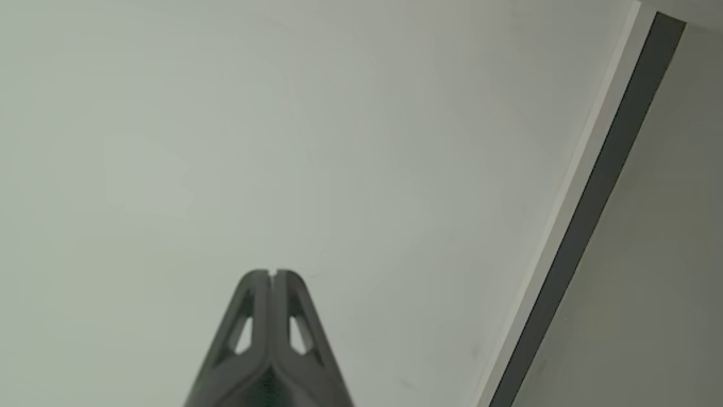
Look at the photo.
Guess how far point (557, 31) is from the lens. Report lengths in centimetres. 64.0 cm
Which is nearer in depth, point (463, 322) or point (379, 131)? Point (379, 131)
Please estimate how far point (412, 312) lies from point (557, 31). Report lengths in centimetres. 41.0 cm
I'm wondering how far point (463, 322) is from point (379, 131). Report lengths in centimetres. 34.1 cm
